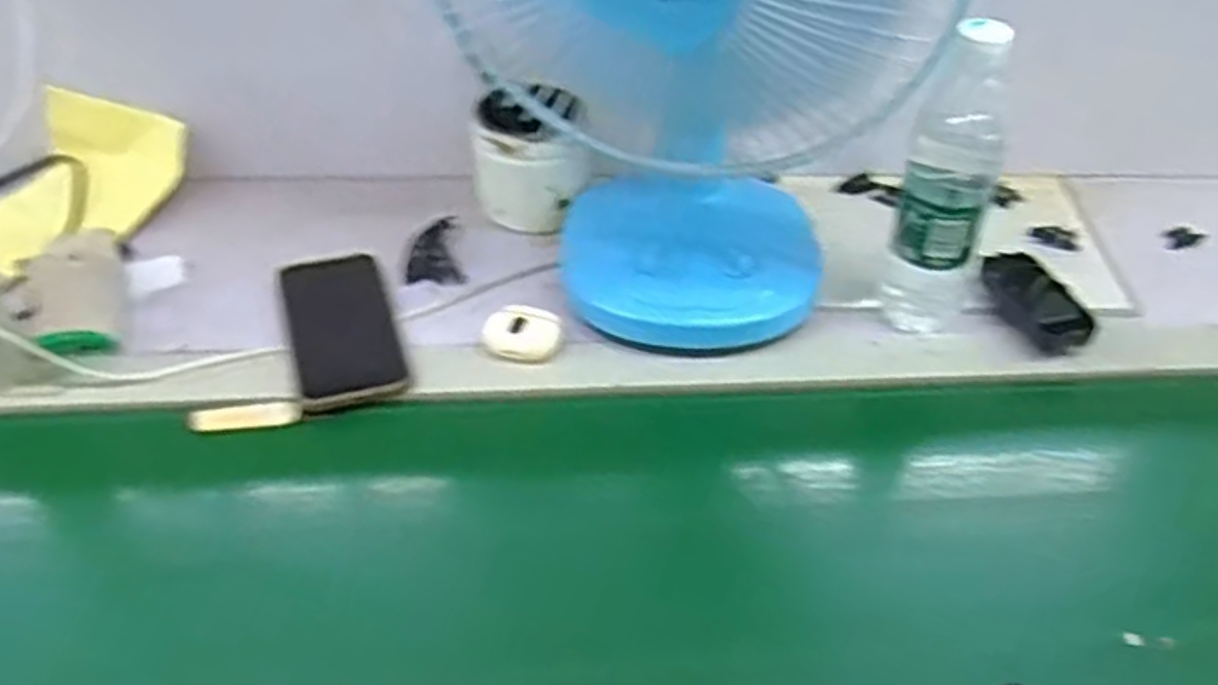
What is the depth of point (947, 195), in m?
0.668
